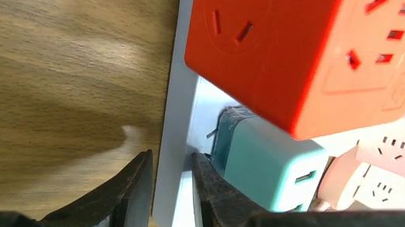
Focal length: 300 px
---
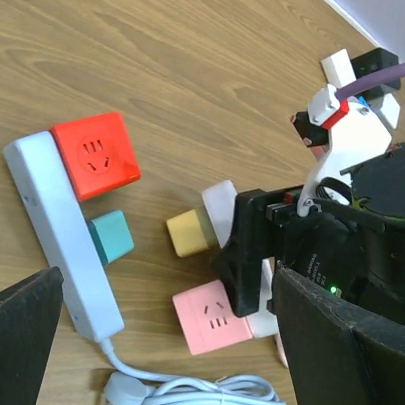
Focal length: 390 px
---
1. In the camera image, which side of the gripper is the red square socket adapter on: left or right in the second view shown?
left
